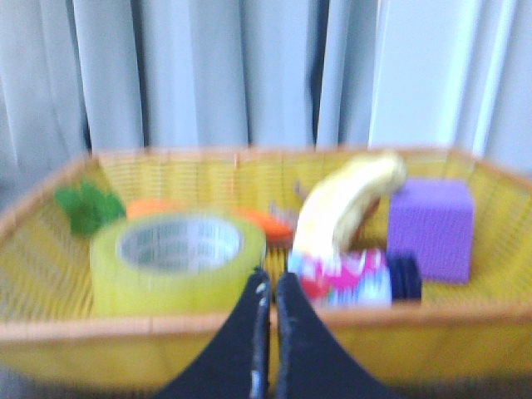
After mirroring the image left-to-right, would the yellow tape roll sit to the left or right of the purple block at (431, 211)? Right.
Suppose the yellow tape roll stays put and the purple block at (431, 211) gets nudged away from it. Seen from the camera, does the purple block at (431, 211) slide left or right? Right.
